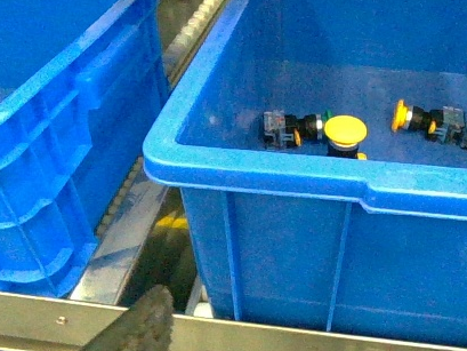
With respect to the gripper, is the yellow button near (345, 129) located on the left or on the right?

right

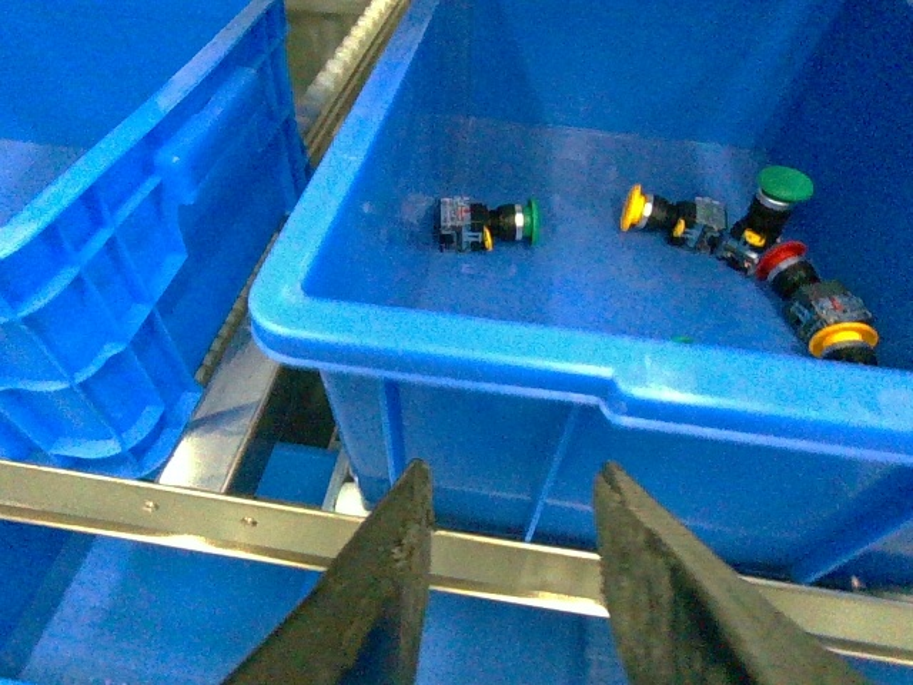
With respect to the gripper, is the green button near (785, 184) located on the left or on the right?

right

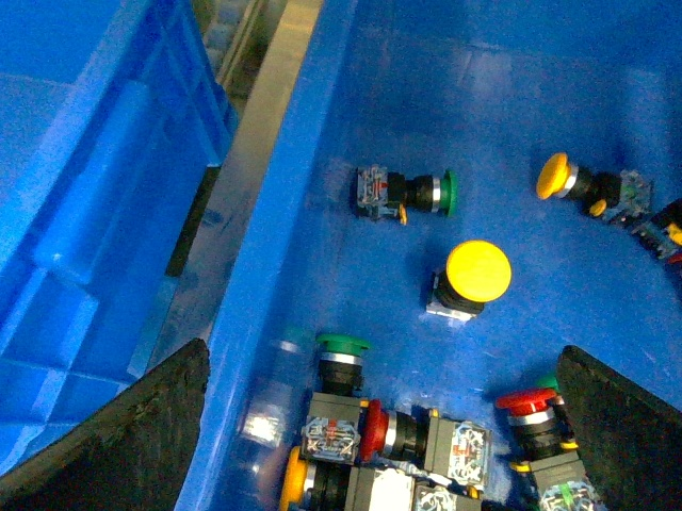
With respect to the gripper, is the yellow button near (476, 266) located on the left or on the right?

right

